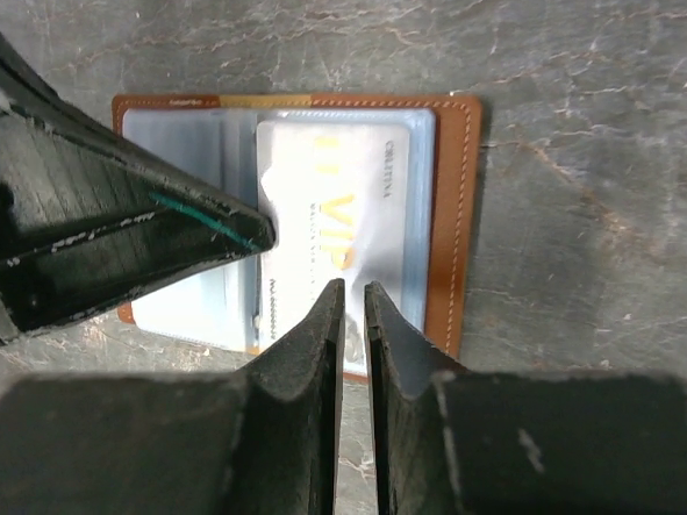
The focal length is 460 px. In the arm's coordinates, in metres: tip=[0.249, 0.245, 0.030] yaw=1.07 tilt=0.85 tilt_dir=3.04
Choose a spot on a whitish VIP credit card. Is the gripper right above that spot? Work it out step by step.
Whitish VIP credit card: pixel (331, 178)
Spot straight below the gripper: (373, 279)
Offset right in the image ≈ -0.009 m
Offset up in the image ≈ 0.036 m
Image right, in the arm's axes = (cos(yaw), sin(yaw)) = (cos(1.07), sin(1.07)) = (0.480, 0.877)
Image up, in the arm's axes = (-sin(yaw), cos(yaw)) = (-0.877, 0.480)
Move = offset right × image right + offset up × image up = -0.009 × (0.480, 0.877) + 0.036 × (-0.877, 0.480) = (-0.036, 0.009) m
Target = tip + move = (0.249, 0.245) + (-0.036, 0.009) = (0.213, 0.254) m
Length of the move = √((-0.036)² + 0.009²) = 0.037 m
Lined up (within 0.02 m)? 0.037 ≥ 0.02, so no
